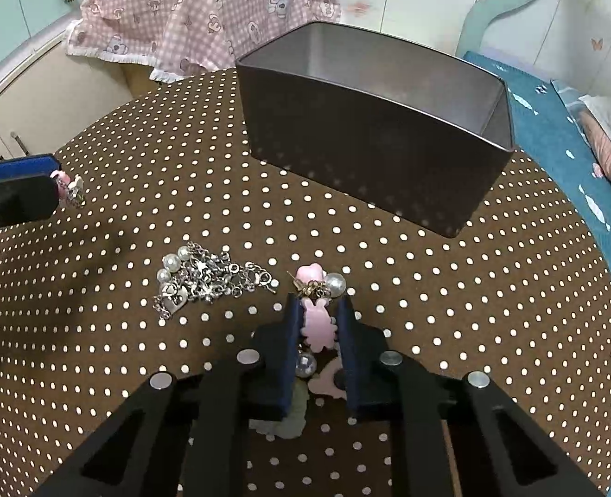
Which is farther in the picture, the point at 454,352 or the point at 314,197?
the point at 314,197

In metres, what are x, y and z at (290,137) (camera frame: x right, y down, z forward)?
(-0.008, -0.061, 0.148)

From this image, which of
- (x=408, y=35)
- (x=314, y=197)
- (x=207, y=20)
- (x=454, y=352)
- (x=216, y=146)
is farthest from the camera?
(x=408, y=35)

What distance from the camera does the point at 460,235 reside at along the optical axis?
0.494 feet

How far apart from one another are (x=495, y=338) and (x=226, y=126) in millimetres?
225

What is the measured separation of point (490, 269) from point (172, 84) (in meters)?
0.324

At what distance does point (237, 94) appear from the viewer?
0.728 ft

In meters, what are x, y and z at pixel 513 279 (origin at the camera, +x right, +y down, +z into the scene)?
(0.121, 0.020, 0.135)

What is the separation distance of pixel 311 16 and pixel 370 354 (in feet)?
3.735

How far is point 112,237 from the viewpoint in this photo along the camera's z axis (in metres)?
0.151

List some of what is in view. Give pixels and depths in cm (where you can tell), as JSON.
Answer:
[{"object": "open dark box", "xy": [377, 130], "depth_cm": 11.8}, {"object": "silver chain bracelet", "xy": [206, 280]}, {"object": "pink bunny charm", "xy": [317, 330], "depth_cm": 11.9}]

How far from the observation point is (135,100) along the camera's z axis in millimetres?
230

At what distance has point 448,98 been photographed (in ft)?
0.533

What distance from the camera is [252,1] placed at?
0.606 m

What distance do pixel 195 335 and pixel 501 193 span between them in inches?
8.30

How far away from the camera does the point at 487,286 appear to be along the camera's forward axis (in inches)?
5.28

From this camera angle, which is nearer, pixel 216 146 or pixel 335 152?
pixel 335 152

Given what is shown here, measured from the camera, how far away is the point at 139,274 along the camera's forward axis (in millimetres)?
139
